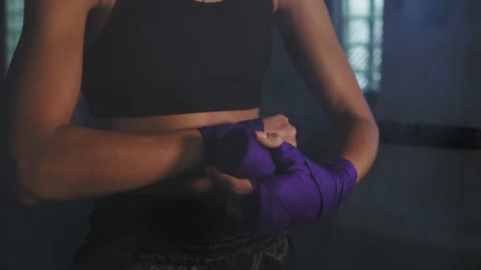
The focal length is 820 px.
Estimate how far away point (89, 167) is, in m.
1.082
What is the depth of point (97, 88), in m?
1.188
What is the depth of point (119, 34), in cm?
116.7
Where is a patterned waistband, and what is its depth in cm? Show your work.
Location: (180, 248)
Edge pixels: (79, 253), (286, 243)
Apparent size = sqrt((286 - 79)**2 + (253 - 243)**2) = 207 px
Physical size ~ 31.0 cm
Depth = focal length * physical size / apparent size = 820 * 31.0 / 207 = 122.8 cm
